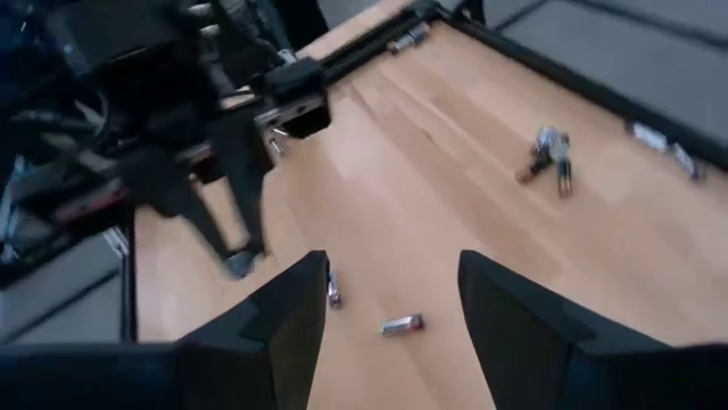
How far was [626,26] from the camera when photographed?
1771 mm

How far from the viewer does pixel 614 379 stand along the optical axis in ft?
0.166

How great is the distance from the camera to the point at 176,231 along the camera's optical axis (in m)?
0.642

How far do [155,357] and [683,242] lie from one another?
1.554ft

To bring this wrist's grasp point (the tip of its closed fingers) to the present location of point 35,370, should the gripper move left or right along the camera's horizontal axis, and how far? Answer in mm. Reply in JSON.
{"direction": "left", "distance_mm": 41}

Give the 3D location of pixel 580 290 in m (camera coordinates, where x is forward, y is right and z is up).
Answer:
(0.372, 0.221, -0.089)

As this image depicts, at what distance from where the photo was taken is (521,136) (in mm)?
506

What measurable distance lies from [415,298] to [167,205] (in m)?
0.297

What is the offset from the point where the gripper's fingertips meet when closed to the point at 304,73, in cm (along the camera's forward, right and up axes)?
(11.6, -4.6, 9.7)

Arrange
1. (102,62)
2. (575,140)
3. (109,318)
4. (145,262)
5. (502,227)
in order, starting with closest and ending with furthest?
(102,62), (502,227), (575,140), (109,318), (145,262)

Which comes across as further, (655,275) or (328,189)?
(328,189)

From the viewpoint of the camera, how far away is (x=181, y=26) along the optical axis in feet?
0.597

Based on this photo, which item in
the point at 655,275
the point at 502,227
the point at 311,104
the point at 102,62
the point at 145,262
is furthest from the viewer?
the point at 145,262

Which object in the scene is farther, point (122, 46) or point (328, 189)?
point (328, 189)

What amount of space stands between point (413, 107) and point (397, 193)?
0.176 m

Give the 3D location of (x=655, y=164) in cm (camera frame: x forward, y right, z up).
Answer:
(41.9, 33.5, 4.4)

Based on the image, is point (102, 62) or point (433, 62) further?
point (433, 62)

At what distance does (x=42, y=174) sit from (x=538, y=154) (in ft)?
1.598

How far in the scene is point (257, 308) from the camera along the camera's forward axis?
6.7 cm

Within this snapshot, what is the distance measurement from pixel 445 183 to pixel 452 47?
12.32 inches

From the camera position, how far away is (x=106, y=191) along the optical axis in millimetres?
211

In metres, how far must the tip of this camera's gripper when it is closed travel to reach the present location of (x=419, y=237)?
0.368

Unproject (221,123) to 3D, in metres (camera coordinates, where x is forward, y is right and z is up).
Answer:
(0.210, -0.081, 0.045)

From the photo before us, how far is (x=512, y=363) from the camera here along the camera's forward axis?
0.077 m

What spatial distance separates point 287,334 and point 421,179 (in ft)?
1.561

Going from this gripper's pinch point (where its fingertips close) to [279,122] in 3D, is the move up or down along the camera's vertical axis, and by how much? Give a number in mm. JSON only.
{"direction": "up", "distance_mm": 71}

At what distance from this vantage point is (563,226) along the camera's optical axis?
41.6 centimetres
